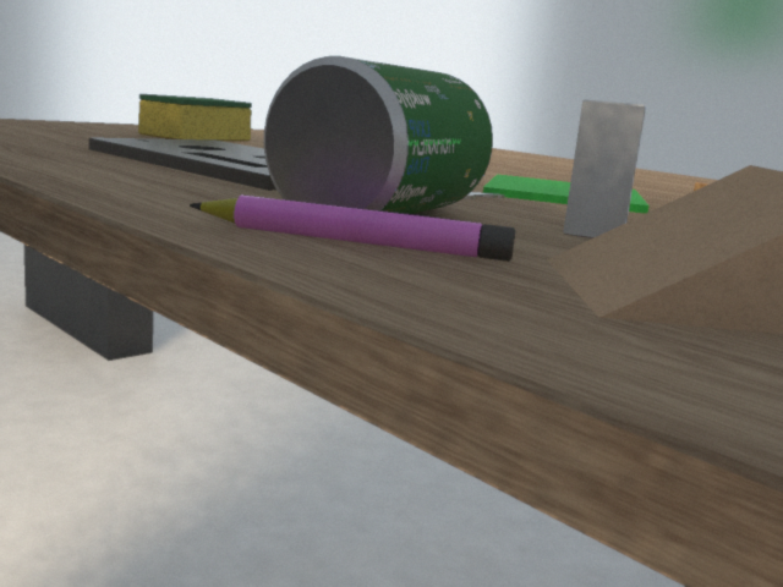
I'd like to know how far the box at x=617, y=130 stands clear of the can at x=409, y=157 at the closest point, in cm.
About 4.5 cm
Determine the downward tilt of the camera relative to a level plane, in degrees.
About 14°
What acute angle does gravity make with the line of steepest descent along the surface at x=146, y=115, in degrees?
About 0°
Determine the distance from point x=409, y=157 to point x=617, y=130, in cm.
About 11.1 cm
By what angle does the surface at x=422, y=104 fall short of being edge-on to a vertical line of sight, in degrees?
About 33°
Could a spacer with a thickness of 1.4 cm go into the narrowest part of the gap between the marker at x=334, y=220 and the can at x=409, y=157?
No
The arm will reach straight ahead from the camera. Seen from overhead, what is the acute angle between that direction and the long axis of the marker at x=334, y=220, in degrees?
About 80°
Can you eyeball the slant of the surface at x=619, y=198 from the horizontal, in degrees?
About 90°
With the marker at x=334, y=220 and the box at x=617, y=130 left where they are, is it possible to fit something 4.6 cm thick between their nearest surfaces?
Yes
